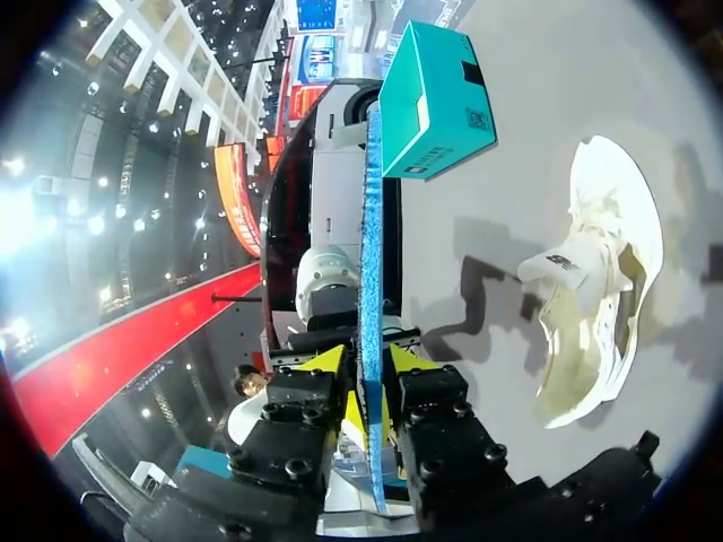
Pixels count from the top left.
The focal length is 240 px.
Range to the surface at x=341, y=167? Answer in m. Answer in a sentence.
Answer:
The surface at x=341, y=167 appears at a camera distance of 2.483 m.
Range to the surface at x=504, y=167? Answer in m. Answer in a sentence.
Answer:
The surface at x=504, y=167 appears at a camera distance of 0.347 m.
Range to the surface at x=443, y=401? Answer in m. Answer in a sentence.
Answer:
The surface at x=443, y=401 appears at a camera distance of 0.065 m.
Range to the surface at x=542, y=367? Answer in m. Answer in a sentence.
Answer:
The surface at x=542, y=367 appears at a camera distance of 0.260 m.
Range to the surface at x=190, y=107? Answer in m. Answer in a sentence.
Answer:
The surface at x=190, y=107 appears at a camera distance of 3.654 m.
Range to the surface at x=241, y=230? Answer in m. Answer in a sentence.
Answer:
The surface at x=241, y=230 appears at a camera distance of 5.178 m.
